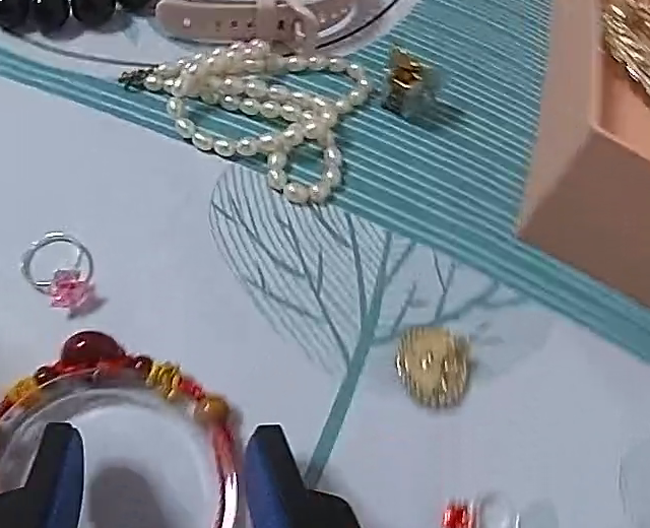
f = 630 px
the pink stone at pixel <64, 283> z-depth = 14.5 centimeters.
Distance (the gold earring at pixel <435, 369>, the pink stone at pixel <64, 283>) = 9.4 centimeters.
the pink open box at pixel <643, 196> distance from lens = 14.5 centimeters.
distance from camera to the gold earring at pixel <435, 369> = 14.8 centimeters.
the spot at pixel <155, 67> distance from lens = 18.6 centimeters.
3D dist the pink open box at pixel <643, 196> to the spot at pixel <355, 404> = 9.1 centimeters.
camera range gap the spot at pixel <50, 123> over the spot at pixel <355, 404> = 2.3 centimeters.
the spot at pixel <33, 134> depth from viewpoint = 16.5 centimeters.
